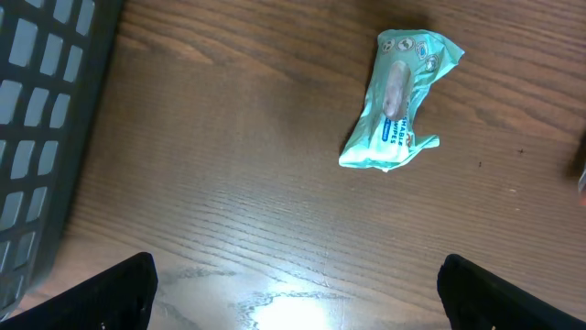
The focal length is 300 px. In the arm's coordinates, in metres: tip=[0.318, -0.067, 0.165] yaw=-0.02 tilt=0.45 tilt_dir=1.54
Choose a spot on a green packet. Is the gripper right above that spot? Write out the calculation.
Green packet: pixel (417, 55)
Spot straight below the gripper: (292, 201)
Offset right in the image ≈ 0.094 m
Offset up in the image ≈ 0.117 m
Image right, in the arm's axes = (cos(yaw), sin(yaw)) = (cos(-0.02), sin(-0.02)) = (1.000, -0.020)
Image up, in the arm's axes = (-sin(yaw), cos(yaw)) = (0.020, 1.000)
Move = offset right × image right + offset up × image up = 0.094 × (1.000, -0.020) + 0.117 × (0.020, 1.000) = (0.096, 0.115) m
New position = tip + move = (0.318, -0.067) + (0.096, 0.115) = (0.414, 0.048) m
Distance to move = √(0.096² + 0.115²) = 0.150 m
Lined up (within 0.02 m)? 0.150 ≥ 0.02, so no
